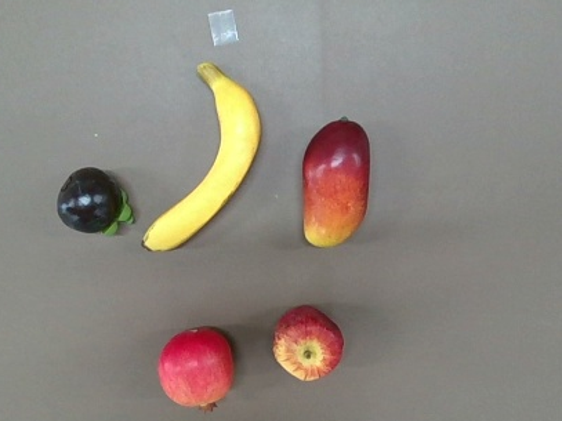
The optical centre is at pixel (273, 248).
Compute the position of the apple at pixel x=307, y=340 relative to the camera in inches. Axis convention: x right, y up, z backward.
(1.3, -3.5, -20.3)

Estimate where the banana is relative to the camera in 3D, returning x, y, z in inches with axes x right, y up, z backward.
(-3.0, 1.4, -20.1)

